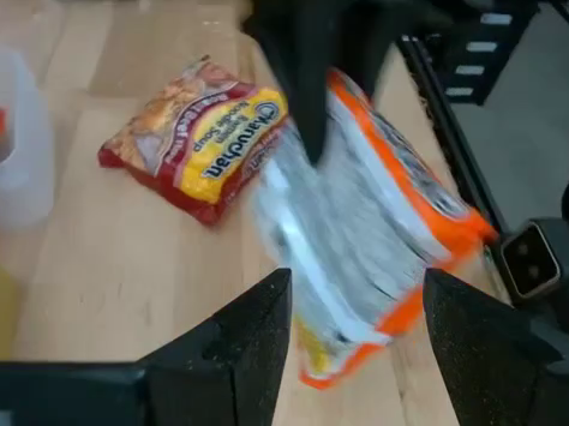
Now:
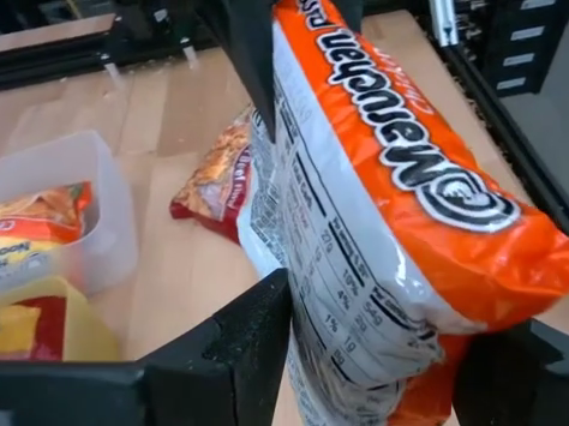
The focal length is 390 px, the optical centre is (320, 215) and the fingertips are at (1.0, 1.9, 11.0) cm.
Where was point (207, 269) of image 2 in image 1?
[133, 224]
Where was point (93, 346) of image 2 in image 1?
out of view
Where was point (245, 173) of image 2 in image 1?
[188, 130]
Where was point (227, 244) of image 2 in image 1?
[159, 201]
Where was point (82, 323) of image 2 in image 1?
out of view
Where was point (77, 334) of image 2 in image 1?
out of view
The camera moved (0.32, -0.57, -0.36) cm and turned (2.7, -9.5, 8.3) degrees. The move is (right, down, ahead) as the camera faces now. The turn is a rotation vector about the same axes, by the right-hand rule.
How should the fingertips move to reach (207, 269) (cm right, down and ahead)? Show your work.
Match in image 1: (133, 224)
Lens distortion: small
Corrected for the turn = (133, 224) rotated by (-2.7, 9.5, -8.3) degrees = (211, 262)
Shift in y = 262 − 269 = -7 px, too small to triangulate
Depth ≈ 32.9 cm
Right of the camera = (x − centre x) × depth ÷ focal length = (207 − 320) × 32.9 ÷ 390 = -9.5 cm
Down from the camera = (y − centre y) × depth ÷ focal length = (269 − 215) × 32.9 ÷ 390 = 4.6 cm
Offset = (right, down, depth) − fingertips = (-9.5, 4.6, 32.9) − (1.0, 1.9, 11.0) = (-10.5, 2.7, 21.9) cm
Between the fingers? no
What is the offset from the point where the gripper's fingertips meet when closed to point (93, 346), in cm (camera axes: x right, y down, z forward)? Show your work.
Match in image 1: out of view, so can't triangulate
Depth ≈ 25.0 cm
Right of the camera ≈ -14.8 cm
Down from the camera ≈ 8.5 cm
Offset = (right, down, depth) − fingertips = (-14.8, 8.5, 25.0) − (1.0, 1.9, 11.0) = (-15.8, 6.6, 14.0) cm
Between the fingers? no
